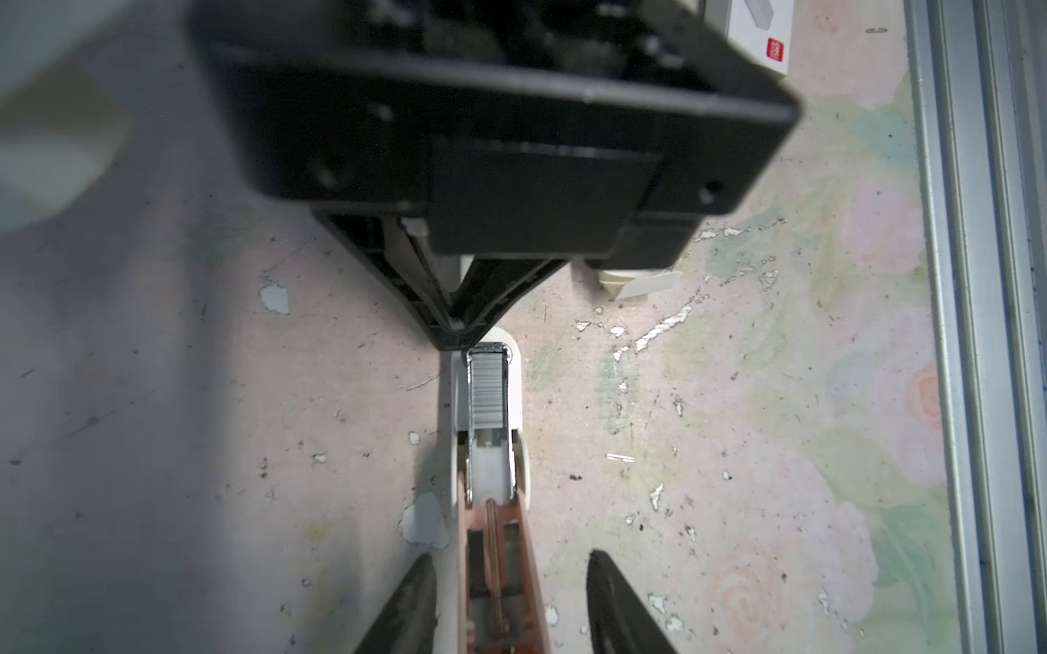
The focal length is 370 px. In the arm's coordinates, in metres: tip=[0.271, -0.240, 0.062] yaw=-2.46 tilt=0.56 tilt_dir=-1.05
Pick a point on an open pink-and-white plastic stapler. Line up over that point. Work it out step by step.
Open pink-and-white plastic stapler: pixel (491, 472)
Going straight down, the gripper lands at: (498, 534)
Error right in the image ~ -0.002 m
Error up in the image ~ 0.015 m
Image right, in the arm's axes = (cos(yaw), sin(yaw)) = (cos(-2.46), sin(-2.46)) = (-0.777, -0.630)
Image up, in the arm's axes = (-sin(yaw), cos(yaw)) = (0.630, -0.777)
Move = error right * image right + error up * image up = -0.002 * (-0.777, -0.630) + 0.015 * (0.630, -0.777) = (0.011, -0.010) m
New position = tip + move = (0.271, -0.240) + (0.011, -0.010) = (0.282, -0.250) m
Distance to move = sqrt(0.011**2 + (-0.010)**2) = 0.015 m
Lined up before moving (within 0.02 m)? 0.015 < 0.02, so yes
